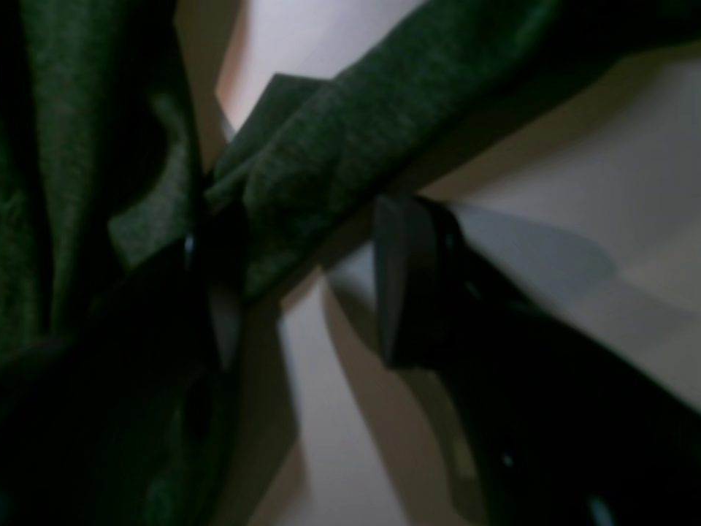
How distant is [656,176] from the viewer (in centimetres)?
9.1

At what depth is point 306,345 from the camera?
12.8 cm

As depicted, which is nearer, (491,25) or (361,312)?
(491,25)

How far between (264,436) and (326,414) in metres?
0.028

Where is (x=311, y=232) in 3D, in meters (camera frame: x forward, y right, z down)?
(0.111, -0.011, -0.008)

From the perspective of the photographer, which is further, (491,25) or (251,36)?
(251,36)

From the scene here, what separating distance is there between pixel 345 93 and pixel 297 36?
0.032m

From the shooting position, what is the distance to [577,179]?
0.096m

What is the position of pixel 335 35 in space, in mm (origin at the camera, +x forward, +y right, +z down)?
(110, -4, -63)

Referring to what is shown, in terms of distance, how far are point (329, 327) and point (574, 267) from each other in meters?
0.068

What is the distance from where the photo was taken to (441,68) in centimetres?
9.2

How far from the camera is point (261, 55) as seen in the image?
119 millimetres

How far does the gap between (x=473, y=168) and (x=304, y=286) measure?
6.0 cm

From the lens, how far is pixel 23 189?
133 millimetres

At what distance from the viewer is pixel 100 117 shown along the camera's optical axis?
117 mm

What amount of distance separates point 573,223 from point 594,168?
0.013m

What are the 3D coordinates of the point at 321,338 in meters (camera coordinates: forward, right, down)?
(0.126, -0.009, 0.024)

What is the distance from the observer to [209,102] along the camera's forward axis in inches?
4.94

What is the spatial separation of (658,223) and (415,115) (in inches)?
2.33

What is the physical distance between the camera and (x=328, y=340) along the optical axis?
0.410ft

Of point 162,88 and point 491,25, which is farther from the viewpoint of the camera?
point 162,88
